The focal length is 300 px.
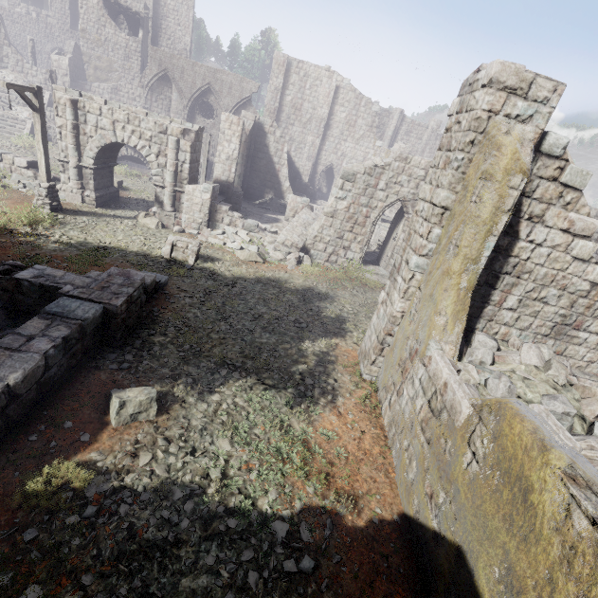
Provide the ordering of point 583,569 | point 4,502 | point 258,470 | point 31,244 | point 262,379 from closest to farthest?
point 583,569 < point 4,502 < point 258,470 < point 262,379 < point 31,244

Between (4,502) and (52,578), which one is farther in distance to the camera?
(4,502)

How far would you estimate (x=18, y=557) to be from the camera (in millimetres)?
3536

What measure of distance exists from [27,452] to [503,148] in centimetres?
913

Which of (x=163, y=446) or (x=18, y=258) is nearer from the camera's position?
(x=163, y=446)

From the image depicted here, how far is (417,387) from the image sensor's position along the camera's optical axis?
5.93 meters

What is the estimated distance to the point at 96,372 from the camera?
628 cm

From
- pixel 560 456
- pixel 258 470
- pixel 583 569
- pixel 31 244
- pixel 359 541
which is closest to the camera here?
pixel 583 569

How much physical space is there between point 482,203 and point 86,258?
477 inches

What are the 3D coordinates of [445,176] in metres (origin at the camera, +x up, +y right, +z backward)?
(2.55, 3.06, -6.32)

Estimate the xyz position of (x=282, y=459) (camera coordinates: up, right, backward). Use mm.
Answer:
(-2925, -296, -5543)

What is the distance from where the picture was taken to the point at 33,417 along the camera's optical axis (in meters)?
5.08

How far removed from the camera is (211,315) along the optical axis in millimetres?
9332

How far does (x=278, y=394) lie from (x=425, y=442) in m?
3.21

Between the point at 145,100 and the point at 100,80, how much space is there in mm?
11755

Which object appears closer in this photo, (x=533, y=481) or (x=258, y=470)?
(x=533, y=481)

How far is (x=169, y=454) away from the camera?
512 centimetres

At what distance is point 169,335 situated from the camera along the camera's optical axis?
796 cm

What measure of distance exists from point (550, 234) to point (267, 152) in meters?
21.2

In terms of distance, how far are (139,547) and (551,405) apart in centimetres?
688

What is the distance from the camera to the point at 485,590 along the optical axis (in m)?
3.27

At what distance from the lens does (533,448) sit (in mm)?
3134

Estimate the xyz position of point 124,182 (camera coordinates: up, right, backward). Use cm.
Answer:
(825, -1235, -2143)
